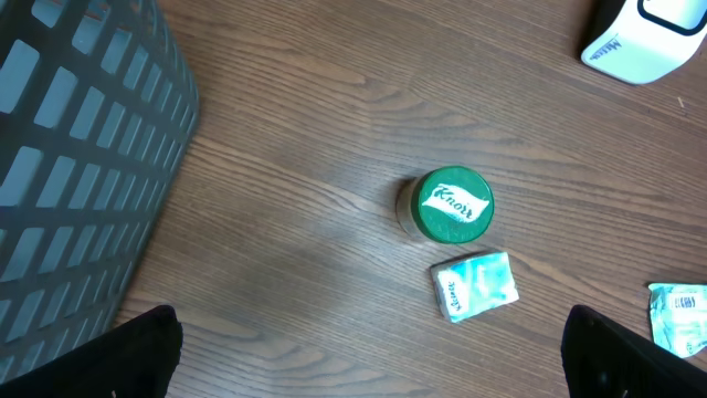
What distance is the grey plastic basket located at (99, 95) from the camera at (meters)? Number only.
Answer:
0.179
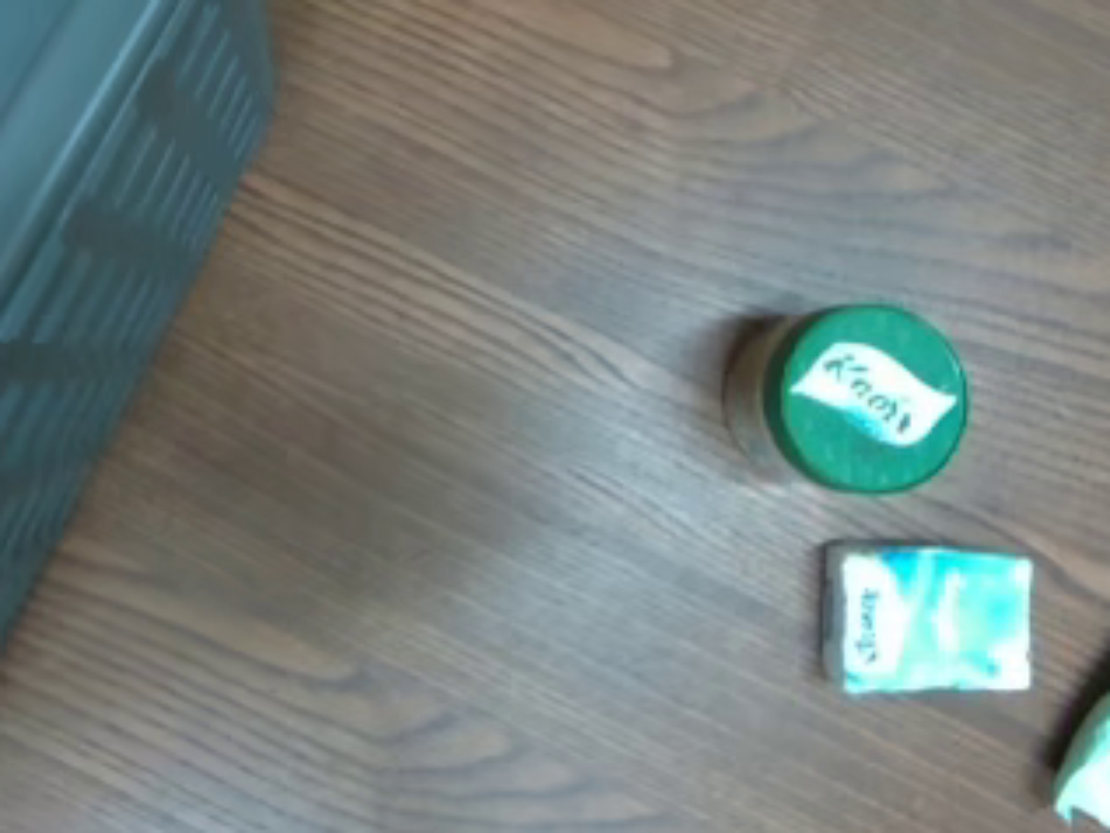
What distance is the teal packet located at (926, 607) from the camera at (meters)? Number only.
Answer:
0.435
